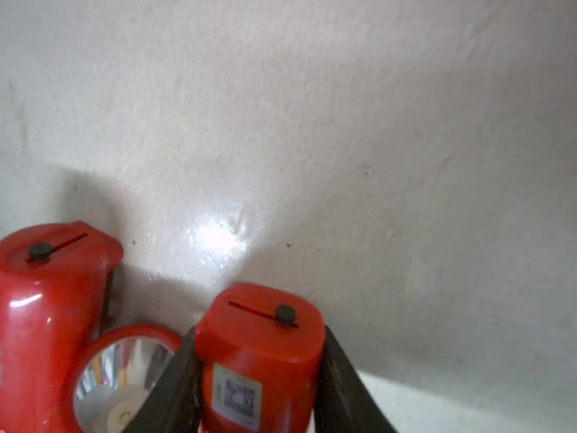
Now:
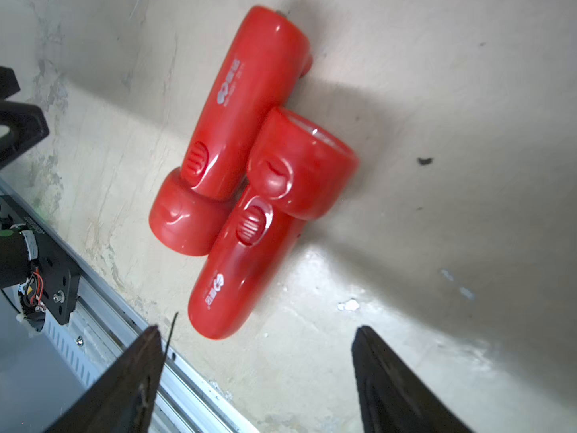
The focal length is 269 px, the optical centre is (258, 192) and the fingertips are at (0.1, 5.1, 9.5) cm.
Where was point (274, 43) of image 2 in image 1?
[35, 313]
